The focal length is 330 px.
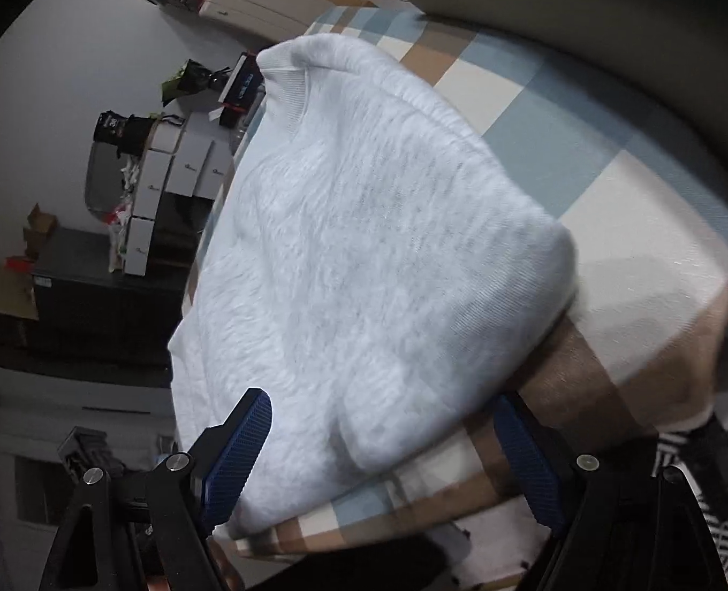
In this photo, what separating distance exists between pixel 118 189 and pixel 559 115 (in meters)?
2.265

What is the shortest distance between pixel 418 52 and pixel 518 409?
220 millimetres

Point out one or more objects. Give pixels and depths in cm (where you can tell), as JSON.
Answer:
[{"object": "checked cloth", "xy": [614, 190], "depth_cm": 8.8}, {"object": "sweatshirt", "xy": [373, 254]}]

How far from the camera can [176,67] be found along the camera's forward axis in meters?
1.291

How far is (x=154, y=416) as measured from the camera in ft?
8.551

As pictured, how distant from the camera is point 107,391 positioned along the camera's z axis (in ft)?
7.021

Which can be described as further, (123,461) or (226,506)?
(123,461)

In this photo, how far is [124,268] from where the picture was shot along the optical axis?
1.550 m

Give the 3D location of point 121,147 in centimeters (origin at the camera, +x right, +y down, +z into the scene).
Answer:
(-120.8, -73.1, 118.6)

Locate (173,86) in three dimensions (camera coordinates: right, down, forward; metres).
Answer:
(-0.972, -1.049, 1.209)

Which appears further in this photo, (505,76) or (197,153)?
(197,153)

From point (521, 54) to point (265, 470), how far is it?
27.8 centimetres

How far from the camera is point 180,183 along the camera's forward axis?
142.7cm

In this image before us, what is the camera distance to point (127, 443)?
7.378 ft

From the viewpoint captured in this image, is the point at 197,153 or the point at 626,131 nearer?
the point at 626,131

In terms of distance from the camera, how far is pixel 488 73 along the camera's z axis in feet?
0.438

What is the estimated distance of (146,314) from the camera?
6.039 ft
